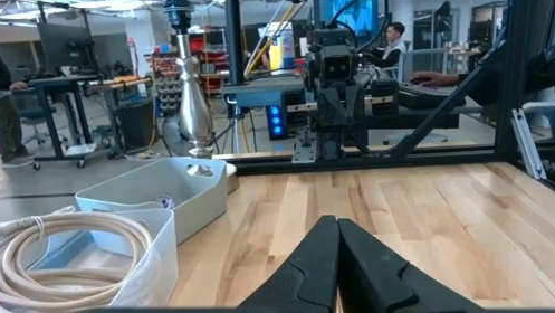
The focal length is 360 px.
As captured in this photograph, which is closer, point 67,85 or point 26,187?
point 26,187

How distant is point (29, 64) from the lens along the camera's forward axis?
447.6 cm

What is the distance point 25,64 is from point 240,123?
13.768ft

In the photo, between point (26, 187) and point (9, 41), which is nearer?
point (26, 187)

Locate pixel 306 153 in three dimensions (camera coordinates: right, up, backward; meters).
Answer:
(0.069, 0.006, -0.839)

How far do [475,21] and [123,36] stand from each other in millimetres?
4166

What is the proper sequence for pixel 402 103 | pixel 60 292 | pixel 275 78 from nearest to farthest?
pixel 60 292, pixel 402 103, pixel 275 78

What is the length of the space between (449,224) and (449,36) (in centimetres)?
405.0

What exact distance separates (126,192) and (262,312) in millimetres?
609

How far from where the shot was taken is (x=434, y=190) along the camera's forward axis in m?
0.629

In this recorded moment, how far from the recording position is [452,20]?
3.874 m

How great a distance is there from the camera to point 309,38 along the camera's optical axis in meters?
0.682

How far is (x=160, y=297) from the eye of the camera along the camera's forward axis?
38.4 cm

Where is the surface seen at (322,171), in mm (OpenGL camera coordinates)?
(99, -33, -787)

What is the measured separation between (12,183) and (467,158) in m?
4.282

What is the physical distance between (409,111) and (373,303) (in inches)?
42.78

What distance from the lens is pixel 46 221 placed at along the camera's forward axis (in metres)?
0.401

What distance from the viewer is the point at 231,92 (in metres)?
1.265

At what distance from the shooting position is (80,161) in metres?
4.288

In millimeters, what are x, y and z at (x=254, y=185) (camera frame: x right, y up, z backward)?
(-45, -58, -737)

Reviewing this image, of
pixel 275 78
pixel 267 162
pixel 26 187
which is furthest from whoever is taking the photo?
pixel 26 187

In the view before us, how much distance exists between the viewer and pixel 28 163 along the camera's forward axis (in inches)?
174.50

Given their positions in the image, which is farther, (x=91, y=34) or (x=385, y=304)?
(x=91, y=34)
